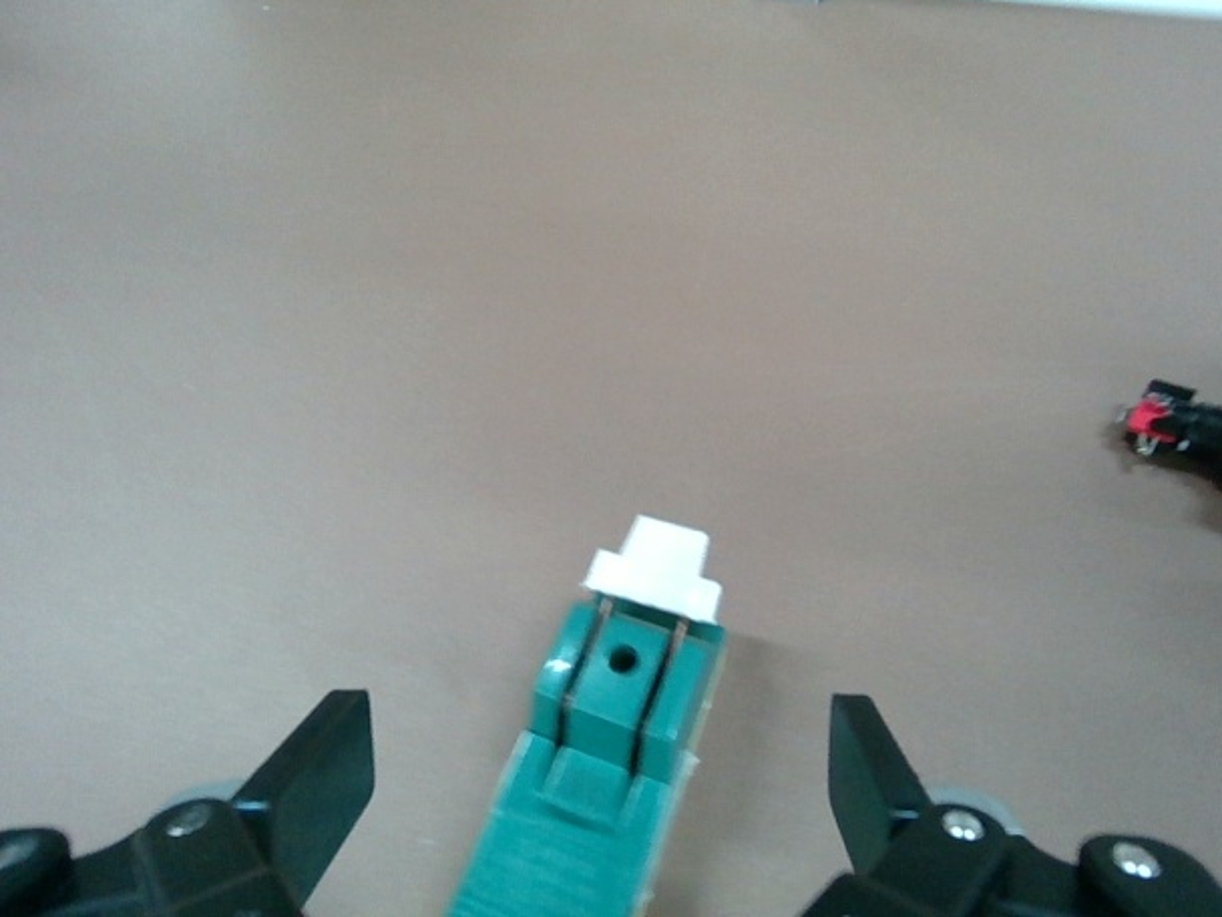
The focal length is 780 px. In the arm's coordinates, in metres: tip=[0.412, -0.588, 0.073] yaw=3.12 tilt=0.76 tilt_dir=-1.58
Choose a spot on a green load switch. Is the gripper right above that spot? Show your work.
Green load switch: pixel (599, 765)
Where the gripper would land: (616, 800)
Gap right in the image: about -0.005 m
Gap up in the image: about 0.009 m
Image right, in the arm's axes = (cos(yaw), sin(yaw)) = (cos(3.12), sin(3.12)) = (-1.000, 0.022)
Image up, in the arm's axes = (-sin(yaw), cos(yaw)) = (-0.022, -1.000)
Move = gap right * image right + gap up * image up = -0.005 * (-1.000, 0.022) + 0.009 * (-0.022, -1.000) = (0.005, -0.009) m
Target = tip + move = (0.412, -0.588) + (0.005, -0.009) = (0.417, -0.597) m
Distance to move = sqrt(0.005^2 + (-0.009)^2) = 0.010 m
Lined up (within 0.02 m)? 0.010 < 0.02, so yes
